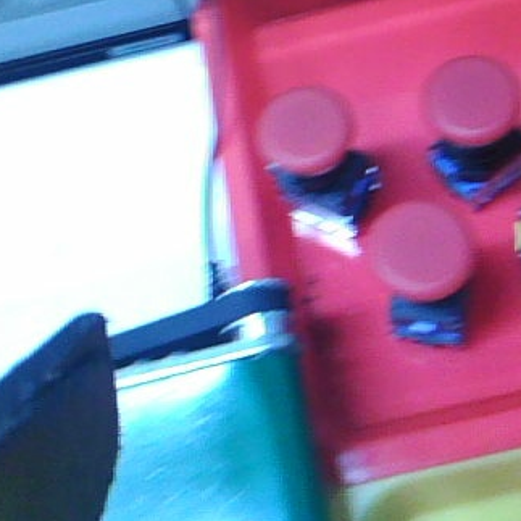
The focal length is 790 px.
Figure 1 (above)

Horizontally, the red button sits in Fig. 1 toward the right.
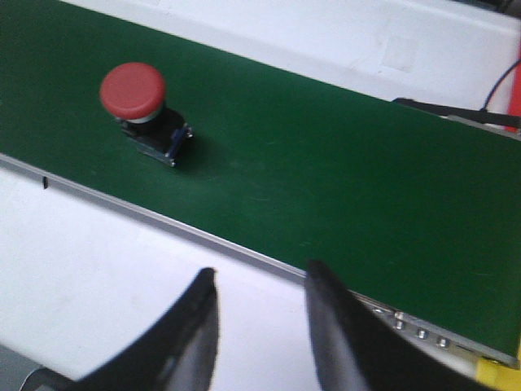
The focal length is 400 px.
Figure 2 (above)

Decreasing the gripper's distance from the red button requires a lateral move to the left.
